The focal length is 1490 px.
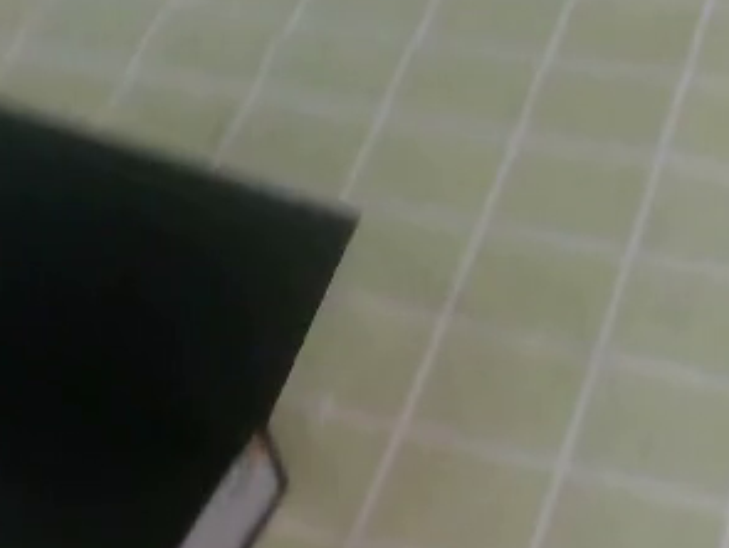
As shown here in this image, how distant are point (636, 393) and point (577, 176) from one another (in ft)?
0.28

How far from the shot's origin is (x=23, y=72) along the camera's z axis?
54.4cm

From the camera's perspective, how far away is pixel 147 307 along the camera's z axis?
397 mm

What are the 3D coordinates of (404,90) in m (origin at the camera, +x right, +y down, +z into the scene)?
(0.013, -0.063, 0.508)

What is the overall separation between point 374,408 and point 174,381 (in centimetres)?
6.8

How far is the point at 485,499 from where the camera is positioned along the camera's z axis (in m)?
0.41

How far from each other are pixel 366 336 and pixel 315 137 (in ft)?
0.28

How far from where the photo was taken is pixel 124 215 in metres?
0.41

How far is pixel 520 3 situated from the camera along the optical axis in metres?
0.53

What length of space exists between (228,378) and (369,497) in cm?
5.9

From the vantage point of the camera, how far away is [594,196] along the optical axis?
0.47 m

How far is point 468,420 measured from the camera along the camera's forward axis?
0.42 metres

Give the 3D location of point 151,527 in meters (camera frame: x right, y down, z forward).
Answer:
(-0.052, 0.062, 0.374)

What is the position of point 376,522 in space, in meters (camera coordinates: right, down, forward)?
(0.003, 0.068, 0.409)

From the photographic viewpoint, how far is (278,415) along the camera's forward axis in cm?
43.6

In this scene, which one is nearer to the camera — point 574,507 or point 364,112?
point 574,507

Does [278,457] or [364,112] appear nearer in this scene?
[278,457]

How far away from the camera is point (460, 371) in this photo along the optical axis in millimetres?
434

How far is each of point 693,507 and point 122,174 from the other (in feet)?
0.58

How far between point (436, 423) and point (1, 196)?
0.14 meters
